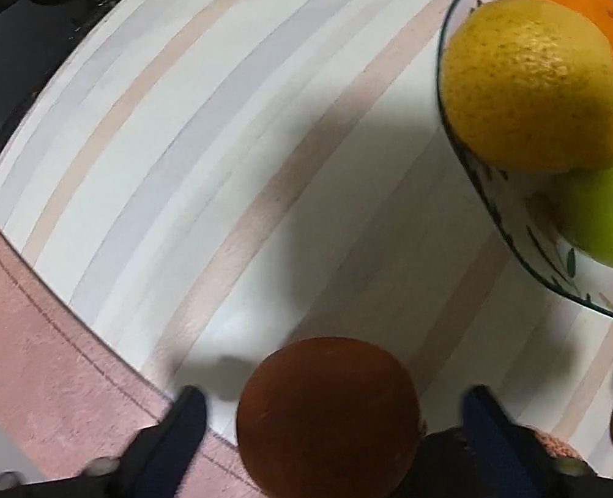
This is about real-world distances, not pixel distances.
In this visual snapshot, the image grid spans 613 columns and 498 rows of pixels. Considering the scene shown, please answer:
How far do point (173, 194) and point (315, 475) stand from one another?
0.113m

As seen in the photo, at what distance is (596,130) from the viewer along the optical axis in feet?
0.234

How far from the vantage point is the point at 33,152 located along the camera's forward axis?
0.147 m

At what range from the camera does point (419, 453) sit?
5.00 inches

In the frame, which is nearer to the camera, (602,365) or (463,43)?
(463,43)

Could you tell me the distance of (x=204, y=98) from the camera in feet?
0.479

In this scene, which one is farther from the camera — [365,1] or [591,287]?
[365,1]

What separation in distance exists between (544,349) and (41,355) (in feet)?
0.727

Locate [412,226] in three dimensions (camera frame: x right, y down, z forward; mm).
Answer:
(40, -9, 138)

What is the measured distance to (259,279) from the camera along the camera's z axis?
137 millimetres

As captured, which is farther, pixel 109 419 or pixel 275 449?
pixel 109 419

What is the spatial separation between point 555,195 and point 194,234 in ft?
0.439

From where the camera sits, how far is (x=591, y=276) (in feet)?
0.382

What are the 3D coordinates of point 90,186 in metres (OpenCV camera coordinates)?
(-0.094, -0.029, 0.143)

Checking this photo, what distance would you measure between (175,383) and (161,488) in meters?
0.065

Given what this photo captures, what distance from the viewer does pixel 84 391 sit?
0.436 ft

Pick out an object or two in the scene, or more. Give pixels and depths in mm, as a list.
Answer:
- brown fruit [326, 424]: 83 mm

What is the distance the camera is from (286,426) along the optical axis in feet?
0.278
